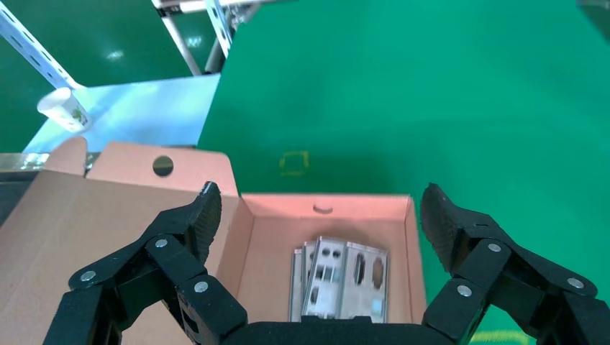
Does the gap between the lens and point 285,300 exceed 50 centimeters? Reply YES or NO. NO
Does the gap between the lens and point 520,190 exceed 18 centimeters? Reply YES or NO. YES
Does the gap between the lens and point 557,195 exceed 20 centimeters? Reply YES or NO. YES
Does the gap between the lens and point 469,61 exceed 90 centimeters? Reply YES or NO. NO
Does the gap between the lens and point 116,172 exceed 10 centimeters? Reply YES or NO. YES
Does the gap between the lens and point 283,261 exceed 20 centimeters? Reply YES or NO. YES
